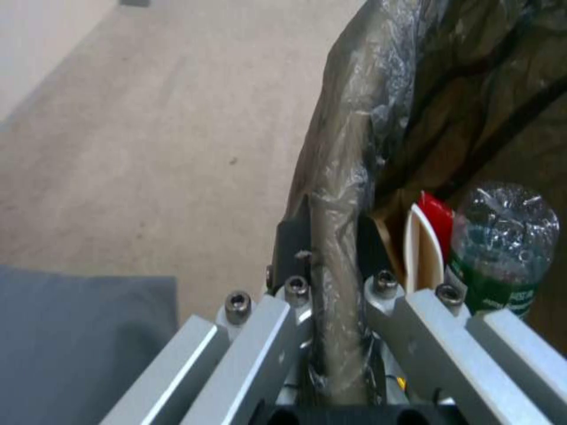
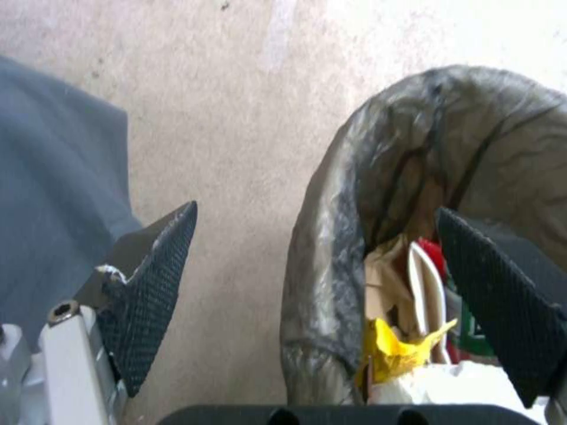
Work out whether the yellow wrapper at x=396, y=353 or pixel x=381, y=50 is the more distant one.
Pixel x=381, y=50.

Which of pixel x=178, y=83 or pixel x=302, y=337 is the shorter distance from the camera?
Pixel x=302, y=337.

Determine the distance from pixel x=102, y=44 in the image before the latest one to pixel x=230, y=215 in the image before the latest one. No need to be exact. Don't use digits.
Eighty-six centimetres.

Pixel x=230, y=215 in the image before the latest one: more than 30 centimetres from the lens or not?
Yes.

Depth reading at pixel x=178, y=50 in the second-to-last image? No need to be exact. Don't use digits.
One hundred six centimetres.

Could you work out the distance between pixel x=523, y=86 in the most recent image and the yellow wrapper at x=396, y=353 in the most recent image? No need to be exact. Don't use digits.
Sixteen centimetres.

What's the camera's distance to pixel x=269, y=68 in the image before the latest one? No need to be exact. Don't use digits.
One hundred centimetres.

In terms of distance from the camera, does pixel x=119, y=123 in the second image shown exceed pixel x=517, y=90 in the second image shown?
Yes.

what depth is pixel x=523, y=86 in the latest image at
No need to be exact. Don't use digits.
Twenty centimetres.

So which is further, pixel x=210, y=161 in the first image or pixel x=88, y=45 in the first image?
Pixel x=88, y=45 in the first image.

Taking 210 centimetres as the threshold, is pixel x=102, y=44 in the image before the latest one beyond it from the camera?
No.

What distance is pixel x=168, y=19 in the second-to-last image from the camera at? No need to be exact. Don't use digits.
One hundred twenty centimetres.

